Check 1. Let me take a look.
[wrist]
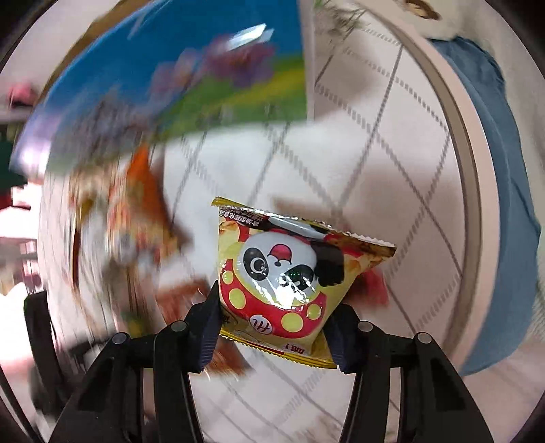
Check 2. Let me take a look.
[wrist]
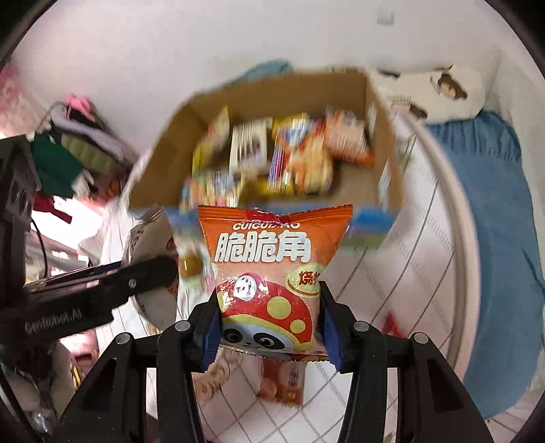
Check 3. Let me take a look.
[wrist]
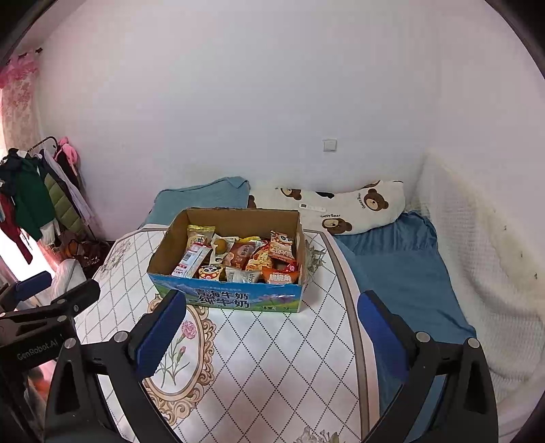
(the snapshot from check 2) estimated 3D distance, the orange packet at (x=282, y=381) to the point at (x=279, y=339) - 19 cm.
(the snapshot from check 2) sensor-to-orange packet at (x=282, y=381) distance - 22 cm.
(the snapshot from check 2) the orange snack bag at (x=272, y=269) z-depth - 9 cm.
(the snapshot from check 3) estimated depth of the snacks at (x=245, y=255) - 51 cm.
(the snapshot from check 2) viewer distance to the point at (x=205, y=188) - 31 cm.
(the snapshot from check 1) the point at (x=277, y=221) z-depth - 8 cm.
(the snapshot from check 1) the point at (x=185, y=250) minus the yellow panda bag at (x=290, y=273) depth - 7 cm.
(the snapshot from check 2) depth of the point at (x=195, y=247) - 33 cm.
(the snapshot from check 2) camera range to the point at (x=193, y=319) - 8 cm.
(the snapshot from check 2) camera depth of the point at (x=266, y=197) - 30 cm.
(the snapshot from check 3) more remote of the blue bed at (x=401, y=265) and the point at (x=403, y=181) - The point at (x=403, y=181).
